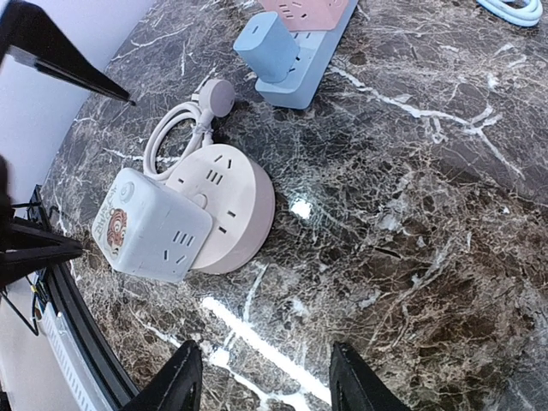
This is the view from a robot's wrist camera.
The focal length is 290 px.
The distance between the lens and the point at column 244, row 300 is 21 centimetres.
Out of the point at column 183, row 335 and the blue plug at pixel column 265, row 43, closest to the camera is the blue plug at pixel column 265, row 43.
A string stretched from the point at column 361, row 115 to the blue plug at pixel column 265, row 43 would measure 9 centimetres.
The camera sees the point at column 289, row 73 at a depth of 22 centimetres.
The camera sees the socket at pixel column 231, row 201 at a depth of 20 centimetres.
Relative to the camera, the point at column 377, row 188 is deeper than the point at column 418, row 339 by 4 centimetres.
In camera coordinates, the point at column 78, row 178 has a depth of 43 centimetres.
